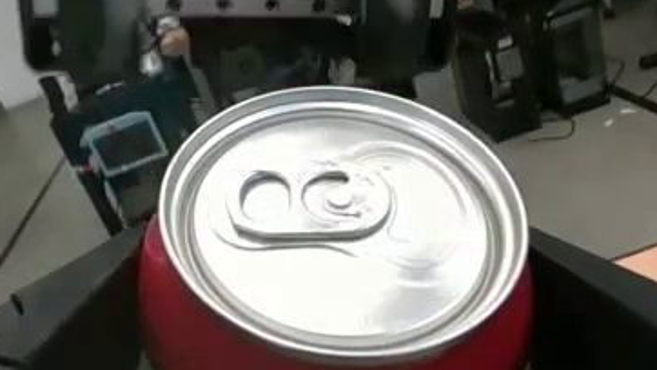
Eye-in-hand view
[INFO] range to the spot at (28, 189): 416 cm
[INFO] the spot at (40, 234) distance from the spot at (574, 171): 296 cm
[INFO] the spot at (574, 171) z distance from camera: 248 cm
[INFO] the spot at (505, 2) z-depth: 298 cm
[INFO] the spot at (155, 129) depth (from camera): 244 cm
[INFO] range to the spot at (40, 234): 346 cm
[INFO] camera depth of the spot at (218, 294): 8 cm
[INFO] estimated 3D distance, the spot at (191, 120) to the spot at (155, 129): 19 cm
